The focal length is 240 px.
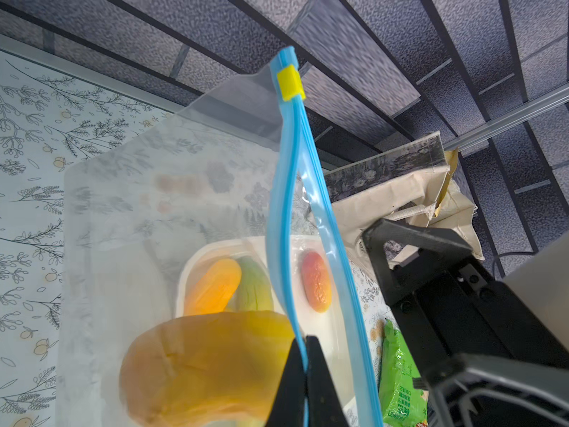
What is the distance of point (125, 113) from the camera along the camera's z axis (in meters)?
0.40

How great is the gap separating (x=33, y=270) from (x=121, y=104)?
245mm

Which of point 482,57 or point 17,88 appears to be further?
point 482,57

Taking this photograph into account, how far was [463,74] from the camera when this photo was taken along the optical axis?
19.47 inches

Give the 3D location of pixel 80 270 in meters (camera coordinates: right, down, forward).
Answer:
(-0.240, 0.064, 0.304)

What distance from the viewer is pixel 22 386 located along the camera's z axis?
0.838ft

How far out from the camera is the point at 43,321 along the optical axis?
0.28m

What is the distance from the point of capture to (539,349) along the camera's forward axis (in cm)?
11.0

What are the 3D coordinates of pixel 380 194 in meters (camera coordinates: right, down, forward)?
(0.202, -0.038, 0.489)

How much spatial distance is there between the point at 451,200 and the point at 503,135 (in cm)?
28.1

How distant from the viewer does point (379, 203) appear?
0.50m

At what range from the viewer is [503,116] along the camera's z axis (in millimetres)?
633

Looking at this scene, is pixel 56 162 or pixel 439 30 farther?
pixel 439 30

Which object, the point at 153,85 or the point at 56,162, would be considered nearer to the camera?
the point at 56,162

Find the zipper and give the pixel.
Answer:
[283, 207]

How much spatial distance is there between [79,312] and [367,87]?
588 mm

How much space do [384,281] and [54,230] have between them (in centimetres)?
36.8

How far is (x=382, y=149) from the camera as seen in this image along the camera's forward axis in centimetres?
74.5
